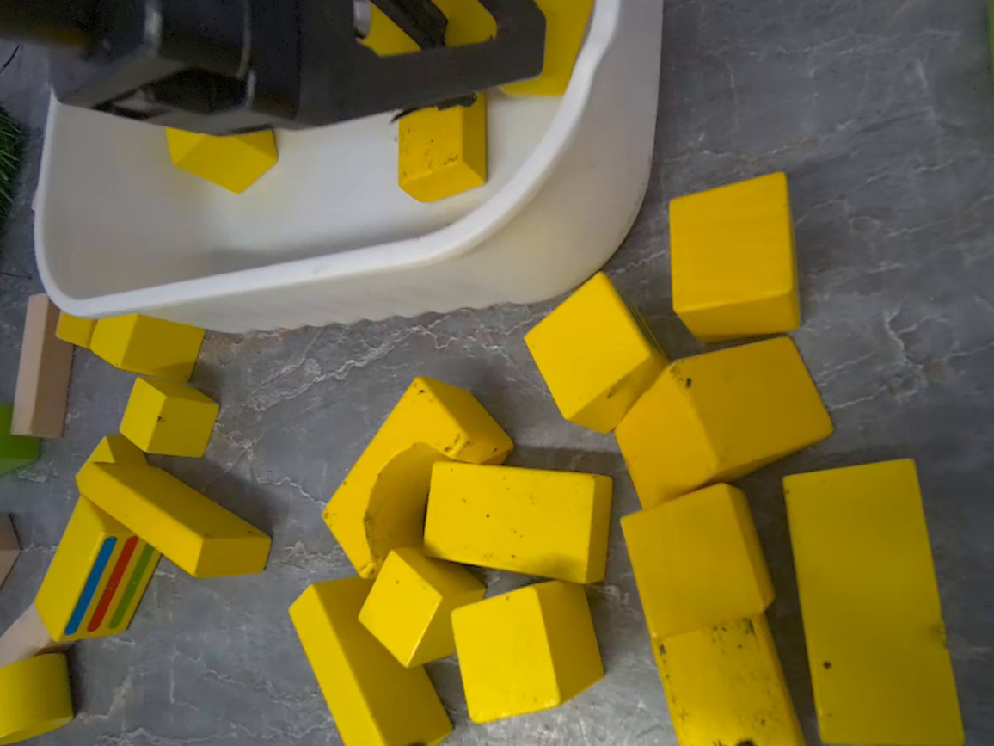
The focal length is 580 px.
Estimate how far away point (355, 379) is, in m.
0.235
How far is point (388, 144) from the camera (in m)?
0.237
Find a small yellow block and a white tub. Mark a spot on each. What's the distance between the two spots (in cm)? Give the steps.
Small yellow block: at (526, 639), depth: about 15.7 cm
White tub: at (549, 209), depth: about 14.2 cm
Difference in the image plane: about 10.3 cm
Depth difference = 15.7 - 14.2 = 1.5 cm
Distance = sqrt(difference in the image plane^2 + depth difference^2) = sqrt(10.3^2 + 1.5^2) = 10.4 cm
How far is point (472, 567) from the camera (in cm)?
20.1
